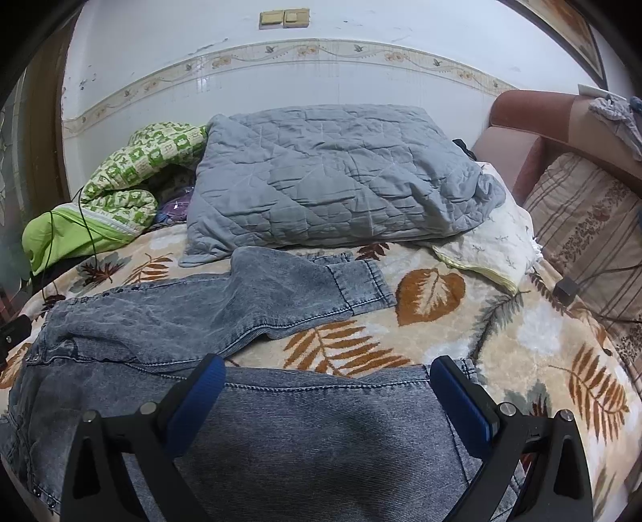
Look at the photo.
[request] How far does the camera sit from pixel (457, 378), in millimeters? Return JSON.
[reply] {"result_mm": 84}
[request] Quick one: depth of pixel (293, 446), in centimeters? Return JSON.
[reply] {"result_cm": 16}
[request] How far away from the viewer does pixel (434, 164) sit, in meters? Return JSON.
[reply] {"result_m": 0.39}
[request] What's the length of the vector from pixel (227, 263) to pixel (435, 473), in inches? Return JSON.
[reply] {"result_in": 17}
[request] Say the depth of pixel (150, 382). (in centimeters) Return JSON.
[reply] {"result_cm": 18}
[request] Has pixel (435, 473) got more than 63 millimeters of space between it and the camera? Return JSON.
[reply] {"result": true}
